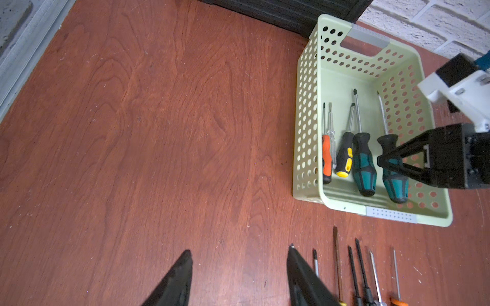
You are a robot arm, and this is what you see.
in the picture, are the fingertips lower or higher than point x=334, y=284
Higher.
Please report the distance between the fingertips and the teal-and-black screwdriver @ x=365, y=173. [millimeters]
289 millimeters.
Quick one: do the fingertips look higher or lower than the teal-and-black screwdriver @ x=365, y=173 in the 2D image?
Lower.
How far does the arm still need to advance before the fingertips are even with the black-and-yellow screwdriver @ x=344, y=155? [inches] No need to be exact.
8 inches.
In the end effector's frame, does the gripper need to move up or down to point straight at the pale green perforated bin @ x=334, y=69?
Up.
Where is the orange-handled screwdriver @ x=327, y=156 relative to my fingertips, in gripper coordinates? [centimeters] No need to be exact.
15 centimeters to the right, 5 centimeters down, 20 centimeters forward.
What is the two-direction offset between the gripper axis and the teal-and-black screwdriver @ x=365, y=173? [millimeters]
210 millimeters to the right, 71 millimeters down.
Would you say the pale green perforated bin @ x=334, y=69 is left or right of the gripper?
Right.
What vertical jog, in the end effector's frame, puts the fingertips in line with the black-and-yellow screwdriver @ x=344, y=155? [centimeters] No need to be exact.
5 centimeters down.
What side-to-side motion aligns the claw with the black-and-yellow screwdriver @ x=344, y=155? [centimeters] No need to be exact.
18 centimeters to the right.
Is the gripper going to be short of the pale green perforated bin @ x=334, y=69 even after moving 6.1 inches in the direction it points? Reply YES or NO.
YES.
